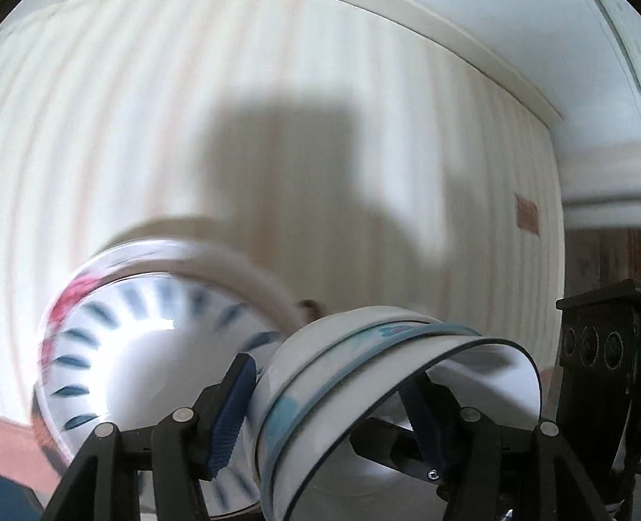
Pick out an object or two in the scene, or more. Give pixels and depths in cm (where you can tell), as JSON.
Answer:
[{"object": "red flower", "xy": [75, 296]}, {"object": "cream striped wall", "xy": [229, 129], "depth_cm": 19.5}]

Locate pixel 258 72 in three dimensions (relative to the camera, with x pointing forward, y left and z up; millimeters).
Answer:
(202, 53, 161)

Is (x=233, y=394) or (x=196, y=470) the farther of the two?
(x=233, y=394)

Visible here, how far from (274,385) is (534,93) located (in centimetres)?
57.2

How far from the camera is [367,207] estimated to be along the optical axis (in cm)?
23.5

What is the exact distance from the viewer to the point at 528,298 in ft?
1.095

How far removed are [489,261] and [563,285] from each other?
0.900 ft

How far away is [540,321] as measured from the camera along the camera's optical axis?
1.159 feet

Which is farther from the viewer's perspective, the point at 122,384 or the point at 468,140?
the point at 468,140

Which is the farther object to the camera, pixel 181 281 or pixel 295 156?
pixel 295 156

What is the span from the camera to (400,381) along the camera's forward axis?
0.205 ft

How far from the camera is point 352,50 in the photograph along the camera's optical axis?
23.6cm

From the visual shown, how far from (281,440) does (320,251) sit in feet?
0.537

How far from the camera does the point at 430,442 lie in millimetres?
68

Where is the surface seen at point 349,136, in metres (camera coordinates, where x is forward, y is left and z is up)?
(0.231, -0.024, 0.107)

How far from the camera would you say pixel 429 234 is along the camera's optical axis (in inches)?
10.23

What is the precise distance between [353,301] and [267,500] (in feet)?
0.582

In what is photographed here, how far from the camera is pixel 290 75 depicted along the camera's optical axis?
212mm
